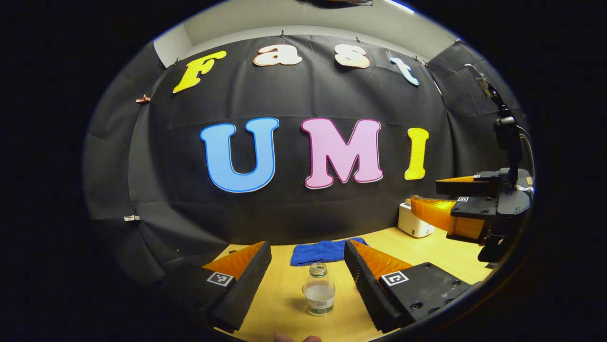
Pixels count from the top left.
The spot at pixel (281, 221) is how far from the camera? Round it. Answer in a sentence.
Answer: Its depth is about 62 centimeters.
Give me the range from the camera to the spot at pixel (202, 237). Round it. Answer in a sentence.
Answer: The depth is 58 centimeters.
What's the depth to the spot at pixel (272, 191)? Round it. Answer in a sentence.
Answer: Its depth is about 59 centimeters.
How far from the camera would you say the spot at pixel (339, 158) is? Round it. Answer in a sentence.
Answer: It's 60 centimeters away.
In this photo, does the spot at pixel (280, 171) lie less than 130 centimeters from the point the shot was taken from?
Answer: Yep
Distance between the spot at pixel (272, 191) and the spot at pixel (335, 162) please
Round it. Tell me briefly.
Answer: About 28 centimeters apart.
